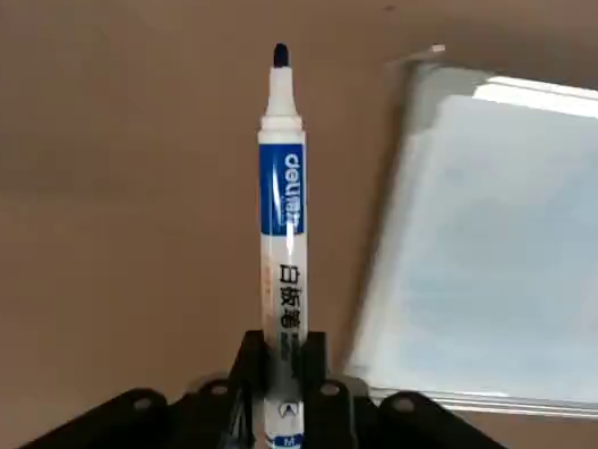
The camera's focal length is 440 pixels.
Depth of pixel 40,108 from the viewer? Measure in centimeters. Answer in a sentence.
From where the picture was taken, pixel 40,108 is about 29.1 cm away.
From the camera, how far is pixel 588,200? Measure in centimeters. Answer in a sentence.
Measured from the camera, pixel 588,200 is 31.8 cm away.
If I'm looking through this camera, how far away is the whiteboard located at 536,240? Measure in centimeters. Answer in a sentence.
The distance from the camera to the whiteboard located at 536,240 is 33.2 cm.
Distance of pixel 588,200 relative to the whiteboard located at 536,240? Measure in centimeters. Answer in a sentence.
The distance separating the whiteboard located at 536,240 and pixel 588,200 is roughly 4.7 cm.
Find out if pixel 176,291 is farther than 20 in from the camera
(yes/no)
No
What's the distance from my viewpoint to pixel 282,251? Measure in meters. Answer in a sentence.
The range from the camera to pixel 282,251 is 0.133 m.
